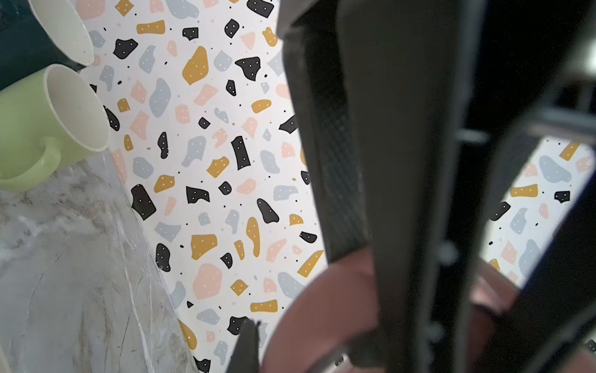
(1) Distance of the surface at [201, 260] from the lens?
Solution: Close to 22.0 inches.
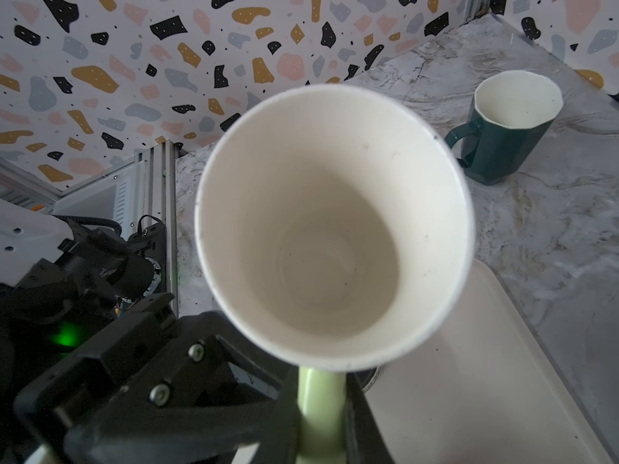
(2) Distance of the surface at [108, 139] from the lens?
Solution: Close to 22.8 inches.
